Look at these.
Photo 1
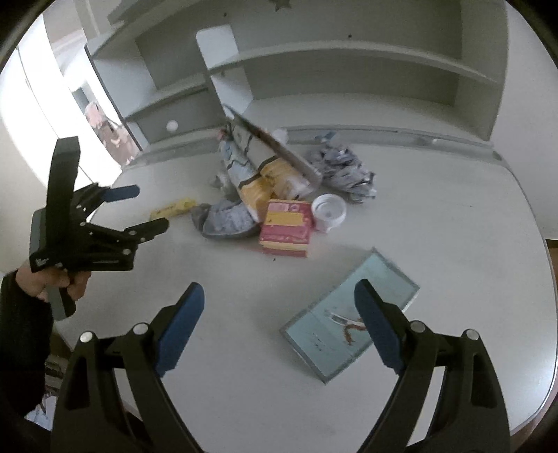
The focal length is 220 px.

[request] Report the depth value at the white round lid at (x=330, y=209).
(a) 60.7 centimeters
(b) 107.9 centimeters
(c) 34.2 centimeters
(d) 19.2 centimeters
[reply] (d) 19.2 centimeters
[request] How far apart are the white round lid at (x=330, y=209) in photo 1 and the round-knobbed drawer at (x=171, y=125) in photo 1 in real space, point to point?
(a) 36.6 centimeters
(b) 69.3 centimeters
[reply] (a) 36.6 centimeters
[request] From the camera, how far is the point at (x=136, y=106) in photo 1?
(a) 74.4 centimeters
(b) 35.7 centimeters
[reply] (b) 35.7 centimeters
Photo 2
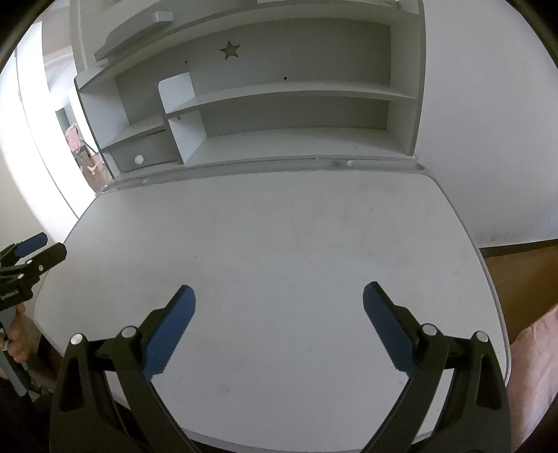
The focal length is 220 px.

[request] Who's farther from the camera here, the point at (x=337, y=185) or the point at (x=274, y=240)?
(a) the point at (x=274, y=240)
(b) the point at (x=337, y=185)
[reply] (b) the point at (x=337, y=185)
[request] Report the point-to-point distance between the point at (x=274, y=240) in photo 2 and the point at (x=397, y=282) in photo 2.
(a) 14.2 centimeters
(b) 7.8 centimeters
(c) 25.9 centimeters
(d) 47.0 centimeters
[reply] (a) 14.2 centimeters
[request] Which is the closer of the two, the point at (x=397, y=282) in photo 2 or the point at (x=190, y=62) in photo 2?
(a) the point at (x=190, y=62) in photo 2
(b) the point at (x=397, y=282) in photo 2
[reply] (b) the point at (x=397, y=282) in photo 2
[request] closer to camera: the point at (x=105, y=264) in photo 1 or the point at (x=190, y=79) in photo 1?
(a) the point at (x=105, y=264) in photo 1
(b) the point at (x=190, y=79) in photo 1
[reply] (a) the point at (x=105, y=264) in photo 1
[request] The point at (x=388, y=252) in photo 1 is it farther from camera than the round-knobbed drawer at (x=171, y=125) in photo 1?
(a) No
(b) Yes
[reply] (a) No
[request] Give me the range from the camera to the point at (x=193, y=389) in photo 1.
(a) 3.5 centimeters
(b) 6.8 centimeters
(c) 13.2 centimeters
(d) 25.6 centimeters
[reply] (c) 13.2 centimeters
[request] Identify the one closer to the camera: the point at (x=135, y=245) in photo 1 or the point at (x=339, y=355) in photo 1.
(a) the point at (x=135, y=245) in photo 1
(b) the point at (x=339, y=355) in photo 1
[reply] (b) the point at (x=339, y=355) in photo 1
